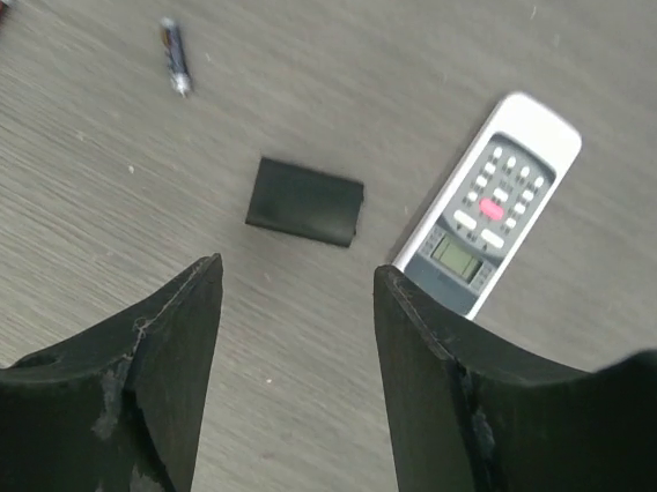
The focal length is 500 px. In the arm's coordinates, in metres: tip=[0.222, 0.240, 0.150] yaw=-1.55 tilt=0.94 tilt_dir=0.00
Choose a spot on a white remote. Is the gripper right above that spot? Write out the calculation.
White remote: at (489, 203)
Spot straight below the gripper: (292, 260)
Offset right in the image ~ 0.111 m
Offset up in the image ~ 0.033 m
Image right, in the arm's axes = (cos(yaw), sin(yaw)) = (cos(-1.55), sin(-1.55)) = (0.021, -1.000)
Image up, in the arm's axes = (-sin(yaw), cos(yaw)) = (1.000, 0.021)
Move = offset right * image right + offset up * image up = 0.111 * (0.021, -1.000) + 0.033 * (1.000, 0.021) = (0.035, -0.110) m
Goal = tip + move = (0.222, 0.240) + (0.035, -0.110) = (0.257, 0.130) m
Length of the move = sqrt(0.035**2 + (-0.110)**2) = 0.115 m
Lined up (within 0.02 m)? 0.115 >= 0.02, so no
